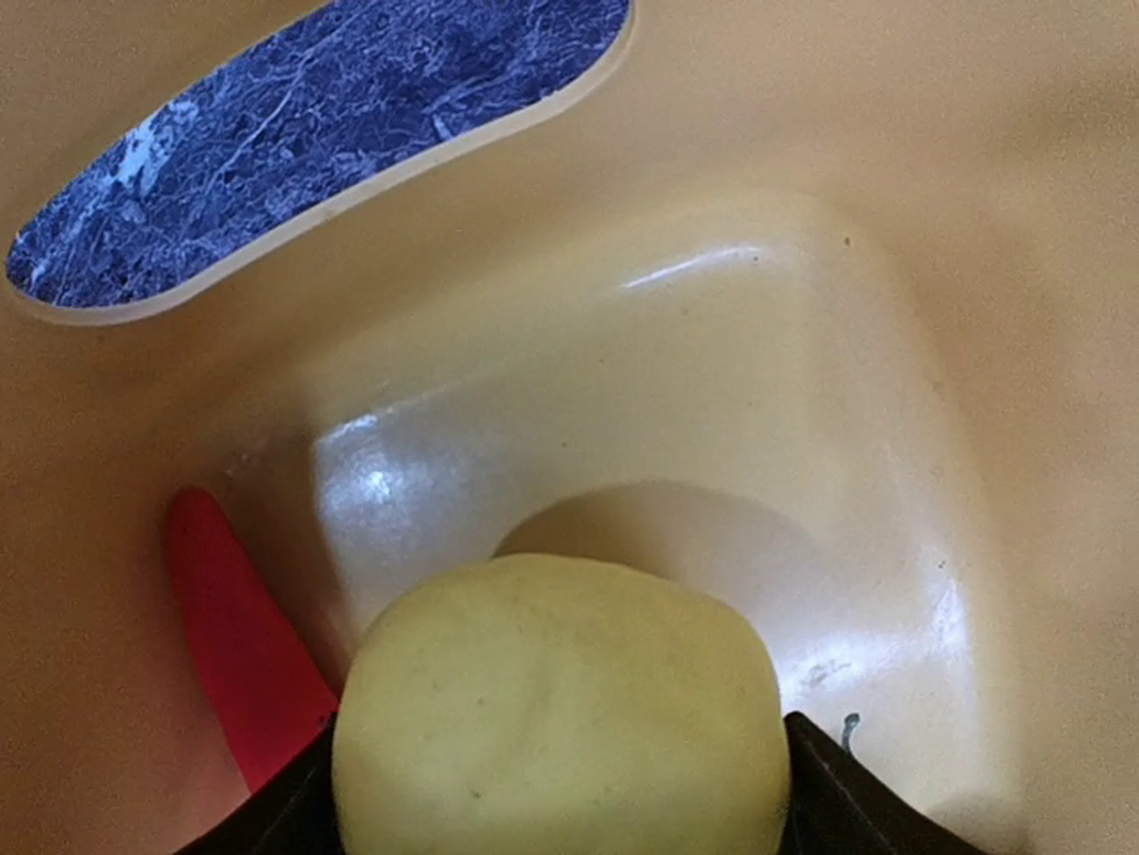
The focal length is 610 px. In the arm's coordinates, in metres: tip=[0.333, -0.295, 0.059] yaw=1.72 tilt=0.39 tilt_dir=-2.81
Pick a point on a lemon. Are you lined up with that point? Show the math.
Lemon: pixel (561, 711)
Where the gripper would land: (579, 665)
Error right in the image ~ 0.001 m
Error up in the image ~ 0.022 m (as if seen from straight overhead; perspective puts the point's pixel below the landing spot)
Image right, in the arm's axes = (cos(yaw), sin(yaw)) = (cos(1.72), sin(1.72)) = (-0.149, 0.989)
Image up, in the arm's axes = (-sin(yaw), cos(yaw)) = (-0.989, -0.149)
Move = error right * image right + error up * image up = 0.001 * (-0.149, 0.989) + 0.022 * (-0.989, -0.149) = (-0.022, -0.002) m
New position = tip + move = (0.333, -0.295) + (-0.022, -0.002) = (0.311, -0.297) m
Distance to move = sqrt((-0.022)**2 + (-0.002)**2) = 0.022 m
Lined up (within 0.02 m)? 0.022 >= 0.02, so no
